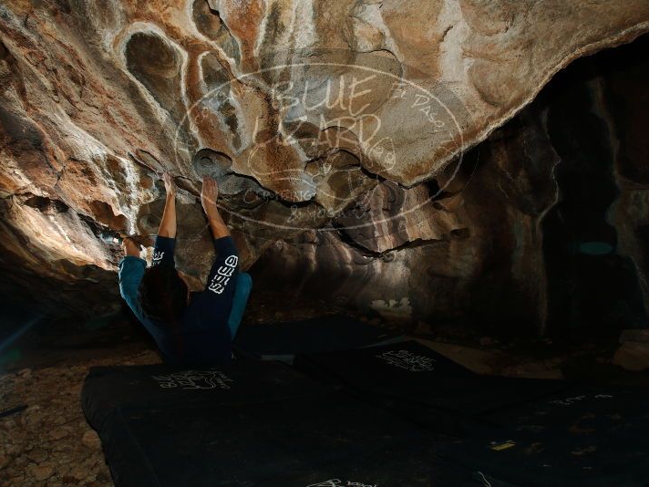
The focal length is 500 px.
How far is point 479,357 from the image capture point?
4.13 meters

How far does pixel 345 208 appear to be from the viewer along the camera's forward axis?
3.91 metres

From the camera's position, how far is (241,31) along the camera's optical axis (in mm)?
2428

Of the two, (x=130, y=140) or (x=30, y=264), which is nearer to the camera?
(x=130, y=140)

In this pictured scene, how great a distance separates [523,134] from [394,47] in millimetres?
1820

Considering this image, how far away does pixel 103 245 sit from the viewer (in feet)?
16.3

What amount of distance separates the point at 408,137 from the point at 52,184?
10.7 ft

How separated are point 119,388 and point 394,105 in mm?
2079

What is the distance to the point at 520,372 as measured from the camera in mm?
3785

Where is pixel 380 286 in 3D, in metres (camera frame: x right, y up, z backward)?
(0.63, -0.48, -5.56)

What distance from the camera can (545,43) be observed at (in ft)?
7.67

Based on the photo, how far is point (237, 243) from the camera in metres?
4.43

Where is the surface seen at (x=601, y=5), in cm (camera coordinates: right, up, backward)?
(119, 102, -215)

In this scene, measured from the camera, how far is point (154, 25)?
8.07 feet

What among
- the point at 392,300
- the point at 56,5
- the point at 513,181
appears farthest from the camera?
the point at 392,300

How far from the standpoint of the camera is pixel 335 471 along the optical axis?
1.90 meters

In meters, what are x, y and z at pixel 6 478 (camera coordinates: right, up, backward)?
(-1.35, -1.00, -2.10)

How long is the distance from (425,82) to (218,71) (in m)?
1.12

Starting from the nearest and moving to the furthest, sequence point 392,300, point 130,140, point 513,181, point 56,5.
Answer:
point 56,5, point 130,140, point 513,181, point 392,300

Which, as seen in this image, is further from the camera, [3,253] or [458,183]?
[3,253]

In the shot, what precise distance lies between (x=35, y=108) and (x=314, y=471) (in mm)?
3356

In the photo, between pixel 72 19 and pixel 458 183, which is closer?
pixel 72 19

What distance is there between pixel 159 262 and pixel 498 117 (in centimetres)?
200
